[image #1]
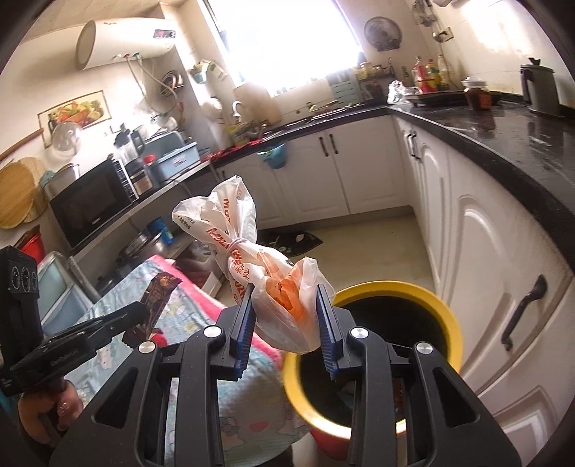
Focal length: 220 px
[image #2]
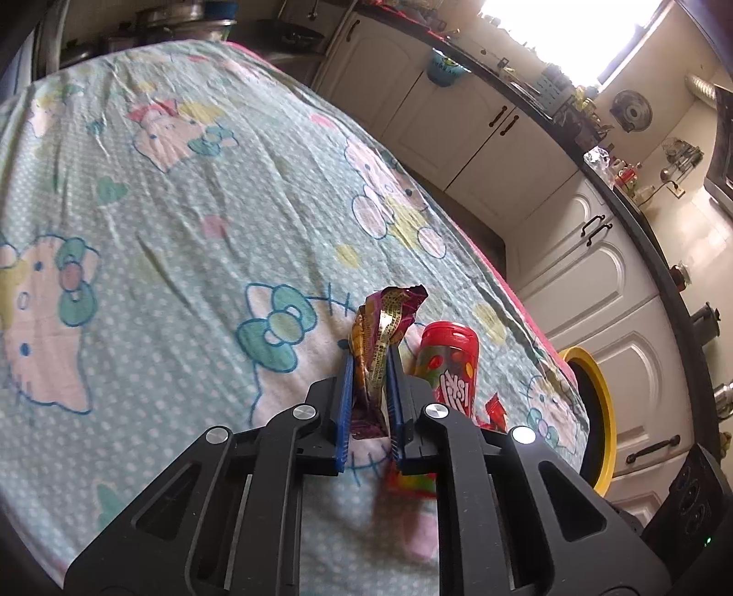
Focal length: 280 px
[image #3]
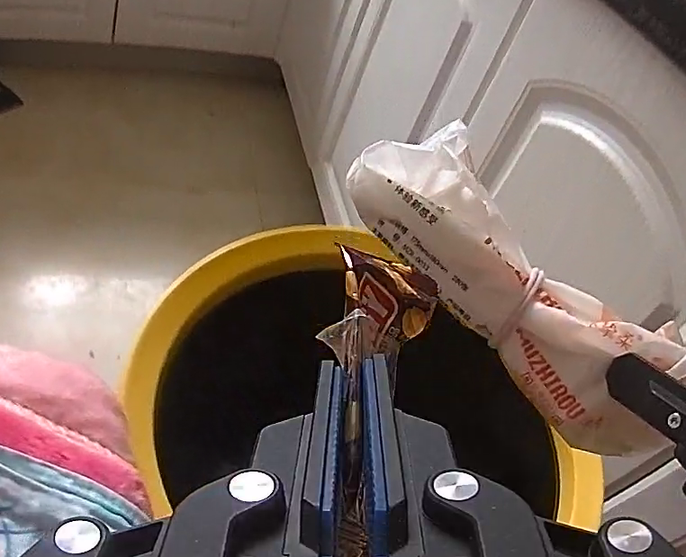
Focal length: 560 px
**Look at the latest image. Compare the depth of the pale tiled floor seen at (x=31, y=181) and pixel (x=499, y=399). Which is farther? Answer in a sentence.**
The pale tiled floor seen at (x=31, y=181) is more distant.

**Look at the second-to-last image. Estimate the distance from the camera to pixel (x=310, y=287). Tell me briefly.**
Depth: 14 centimetres.

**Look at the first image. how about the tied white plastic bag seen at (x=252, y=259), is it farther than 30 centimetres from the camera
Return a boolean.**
false

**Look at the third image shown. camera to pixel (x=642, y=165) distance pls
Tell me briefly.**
About 36 centimetres from the camera.

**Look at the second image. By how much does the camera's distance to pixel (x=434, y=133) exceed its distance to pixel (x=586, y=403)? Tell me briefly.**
74 centimetres behind.

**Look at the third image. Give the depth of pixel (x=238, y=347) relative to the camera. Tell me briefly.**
35 centimetres from the camera.

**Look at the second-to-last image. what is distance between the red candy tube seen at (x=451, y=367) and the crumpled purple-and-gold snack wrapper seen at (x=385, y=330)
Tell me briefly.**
Somewhere around 4 centimetres.

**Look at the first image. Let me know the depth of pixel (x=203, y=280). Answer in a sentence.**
I'd say 130 centimetres.

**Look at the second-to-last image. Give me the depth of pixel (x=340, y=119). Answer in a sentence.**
The depth is 25 centimetres.

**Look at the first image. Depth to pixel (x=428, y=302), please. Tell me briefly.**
Estimated at 29 centimetres.

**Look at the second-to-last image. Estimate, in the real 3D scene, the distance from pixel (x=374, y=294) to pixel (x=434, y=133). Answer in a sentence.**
It comes to 128 centimetres.

